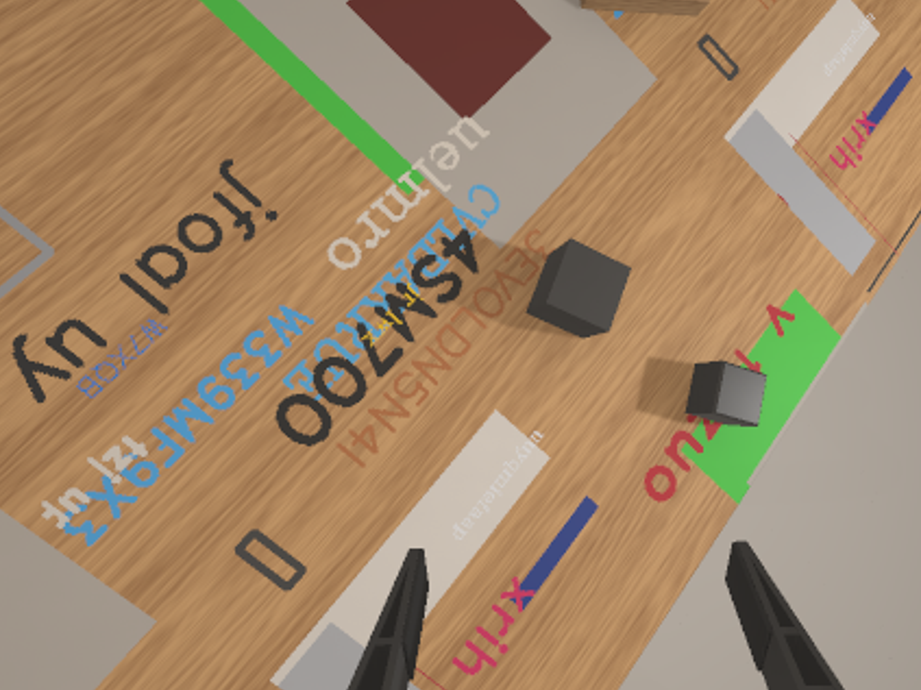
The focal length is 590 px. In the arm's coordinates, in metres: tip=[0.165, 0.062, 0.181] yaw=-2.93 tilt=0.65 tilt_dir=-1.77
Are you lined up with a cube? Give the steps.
Cube: pixel (580, 290)
Where the gripper would land if lowered vertically: (455, 475)
Offset right in the picture ≈ 0.057 m
Offset up in the picture ≈ 0.091 m
Picture right, in the arm's axes = (cos(yaw), sin(yaw)) = (cos(-2.93), sin(-2.93)) = (-0.978, -0.210)
Picture up, in the arm's axes = (-sin(yaw), cos(yaw)) = (0.210, -0.978)
Move = offset right · picture right + offset up · picture up = 0.057 · (-0.978, -0.210) + 0.091 · (0.210, -0.978) = (-0.037, -0.101) m
Goal = tip + move = (0.165, 0.062) + (-0.037, -0.101) = (0.128, -0.039) m
Distance to move = √((-0.037)² + (-0.101)²) = 0.108 m
Lined up (within 0.02 m)? 0.108 ≥ 0.02, so no
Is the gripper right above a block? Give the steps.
Block: pixel (726, 392)
Where the gripper would land if lowered vertically: (455, 475)
Offset right in the picture ≈ 0.142 m
Offset up in the picture ≈ 0.039 m
Picture right, in the arm's axes = (cos(yaw), sin(yaw)) = (cos(-2.93), sin(-2.93)) = (-0.978, -0.210)
Picture up, in the arm's axes = (-sin(yaw), cos(yaw)) = (0.210, -0.978)
Move = offset right · picture right + offset up · picture up = 0.142 · (-0.978, -0.210) + 0.039 · (0.210, -0.978) = (-0.131, -0.068) m
Goal = tip + move = (0.165, 0.062) + (-0.131, -0.068) = (0.034, -0.006) m
Distance to move = √((-0.131)² + (-0.068)²) = 0.148 m
Lined up (within 0.02 m)? 0.148 ≥ 0.02, so no
